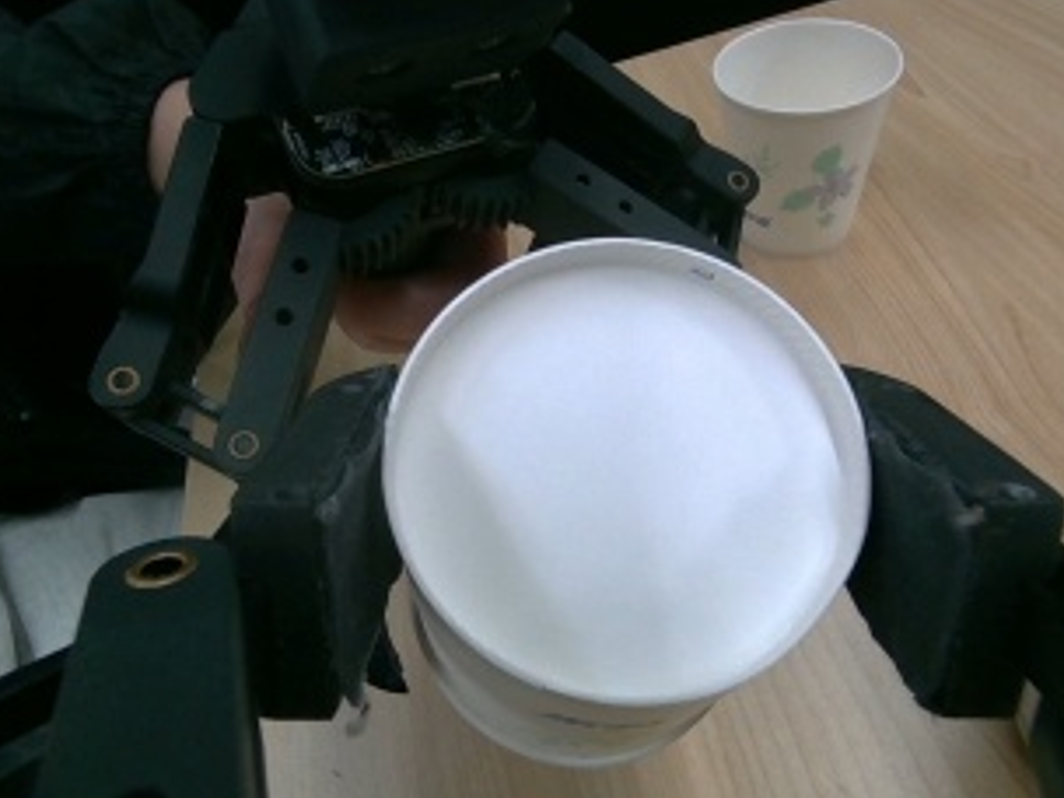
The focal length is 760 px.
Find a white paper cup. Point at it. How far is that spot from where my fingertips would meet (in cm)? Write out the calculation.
Where the fingertips would meet: at (607, 425), depth ~ 11.2 cm
White paper cup: at (628, 456), depth ~ 8.4 cm
Ahead = object depth - fingertip depth = 8.4 - 11.2 = -2.8 cm
Right of the fingertips ~ 0.0 cm
Down from the fingertips ~ 0.2 cm
Distance = sqrt(ahead**2 + right**2 + down**2) = sqrt((-2.8)**2 + 0.0**2 + 0.2**2) = 2.8 cm
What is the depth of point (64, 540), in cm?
31.3
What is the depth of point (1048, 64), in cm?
40.3
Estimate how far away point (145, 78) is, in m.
0.243
